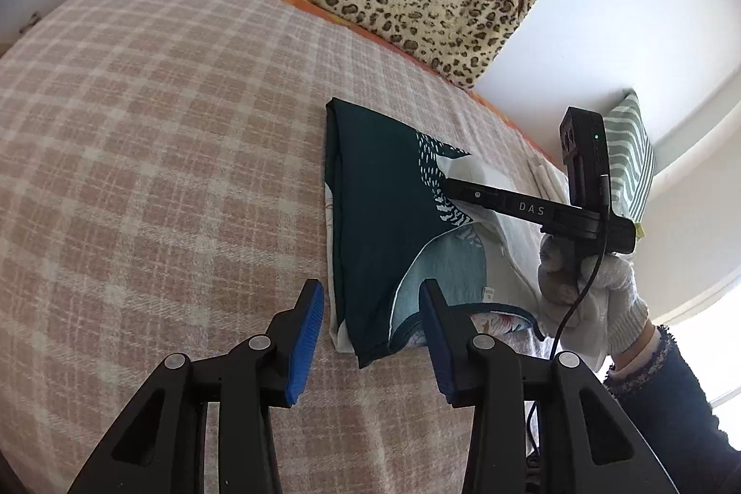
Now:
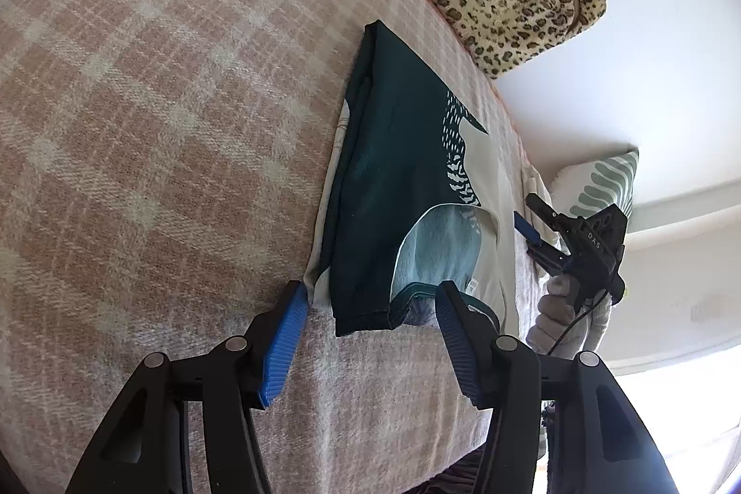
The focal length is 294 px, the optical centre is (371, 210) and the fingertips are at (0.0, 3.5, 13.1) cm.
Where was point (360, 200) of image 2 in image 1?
[357, 260]
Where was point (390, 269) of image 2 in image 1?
[389, 308]
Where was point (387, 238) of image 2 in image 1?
[386, 284]
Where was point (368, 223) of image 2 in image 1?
[368, 277]
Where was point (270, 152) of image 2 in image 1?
[277, 248]
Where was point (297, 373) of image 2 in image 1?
[342, 404]
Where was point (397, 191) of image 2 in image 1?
[388, 243]
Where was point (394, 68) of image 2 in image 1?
[358, 136]
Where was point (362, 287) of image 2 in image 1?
[368, 328]
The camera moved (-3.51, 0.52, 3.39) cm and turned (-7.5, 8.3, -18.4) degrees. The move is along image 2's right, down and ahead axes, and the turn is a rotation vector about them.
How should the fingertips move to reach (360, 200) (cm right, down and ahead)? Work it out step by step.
In image 1: (357, 260)
Lens distortion: small
With the camera's turn undone = (357, 260) rotated by (7.5, -8.3, 18.4) degrees = (306, 208)
Parallax in x = 306 - 360 = -54 px
Pixels from centre = 306 - 371 = -65 px
Depth = (focal length * move right - pixels from centre * move ahead) / parallax = (294 * (-3.51) - (-65) * 3.39) / (-54) = (-1031.94 - (-220.35)) / (-54) = -811.59 / (-54) = 15.0 cm
Right of the camera = (x - centre x) * depth / focal length = (360 - 371) * 15.0 / 294 = -0.6 cm
Down from the camera = (y - centre y) * depth / focal length = (200 - 210) * 15.0 / 294 = -0.5 cm
Offset = (right, down, depth) - fingertips = (-0.6, -0.5, 15.0) - (0.0, 3.5, 13.1) = (-0.6, -4.0, 1.9) cm
Between the fingers? no
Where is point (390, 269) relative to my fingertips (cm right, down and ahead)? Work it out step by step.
In image 1: (389, 308)
Lens distortion: small
With the camera's turn undone = (389, 308) rotated by (7.5, -8.3, 18.4) degrees = (322, 262)
Parallax in x = 322 - 390 = -68 px
Pixels from centre = 322 - 371 = -49 px
Depth = (focal length * move right - pixels from centre * move ahead) / parallax = (294 * (-3.51) - (-49) * 3.39) / (-68) = (-1031.94 - (-166.11)) / (-68) = -865.83 / (-68) = 12.7 cm
Right of the camera = (x - centre x) * depth / focal length = (390 - 371) * 12.7 / 294 = 0.8 cm
Down from the camera = (y - centre y) * depth / focal length = (269 - 210) * 12.7 / 294 = 2.5 cm
Offset = (right, down, depth) - fingertips = (0.8, 2.5, 12.7) - (0.0, 3.5, 13.1) = (0.8, -1.0, -0.4) cm
Between the fingers? yes
